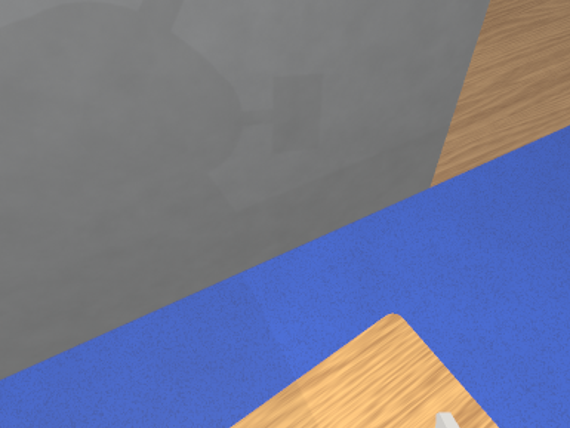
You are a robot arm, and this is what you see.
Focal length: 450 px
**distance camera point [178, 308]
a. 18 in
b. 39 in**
a. 18 in

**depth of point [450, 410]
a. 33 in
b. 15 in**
b. 15 in

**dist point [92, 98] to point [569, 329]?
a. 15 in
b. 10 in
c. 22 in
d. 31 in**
c. 22 in

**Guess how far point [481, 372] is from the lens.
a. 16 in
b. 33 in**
a. 16 in

